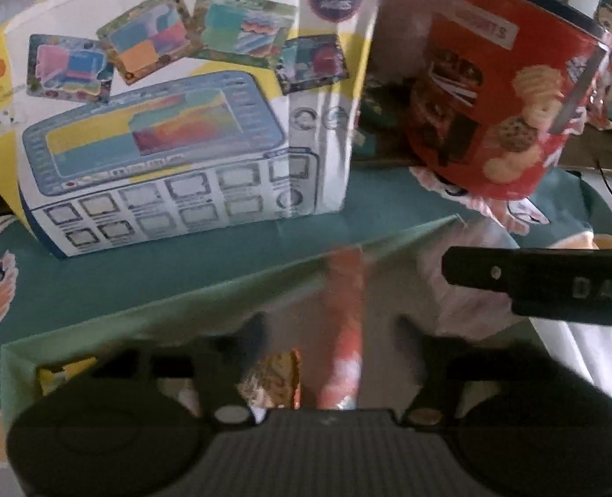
* **deeper object, point <435, 227> vs point <197, 225>:** point <197, 225>
* **sensor-to-point <145, 185> distance (meters):** 0.234
* **point <523, 192> vs point <485, 16> nearer:** point <485, 16>
* **depth of point <266, 295> (meters):** 0.230
